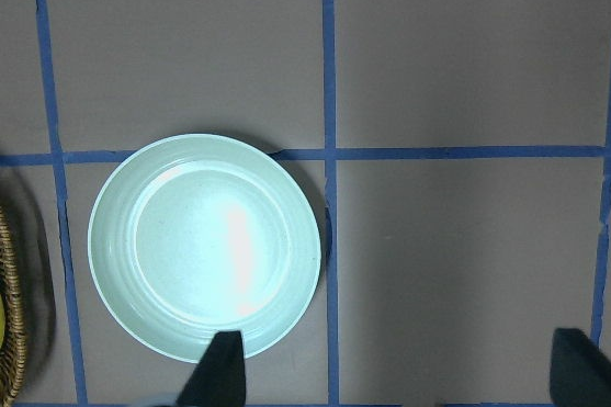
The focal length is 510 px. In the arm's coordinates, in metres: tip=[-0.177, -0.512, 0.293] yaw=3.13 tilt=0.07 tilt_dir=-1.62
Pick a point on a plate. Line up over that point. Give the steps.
Plate: pixel (203, 233)
Spot straight below the gripper: (380, 218)
Gap right in the image ≈ -0.154 m
Gap up in the image ≈ -0.010 m
Image right, in the arm's axes = (cos(yaw), sin(yaw)) = (cos(3.13), sin(3.13)) = (-1.000, 0.012)
Image up, in the arm's axes = (-sin(yaw), cos(yaw)) = (-0.012, -1.000)
Move = gap right · image right + gap up · image up = -0.154 · (-1.000, 0.012) + (-0.010) · (-0.012, -1.000) = (0.154, 0.008) m
Goal = tip + move = (-0.177, -0.512) + (0.154, 0.008) = (-0.023, -0.504) m
Distance to move = √(0.154² + 0.008²) = 0.154 m
Lined up before moving (within 0.02 m)? 0.154 ≥ 0.02, so no
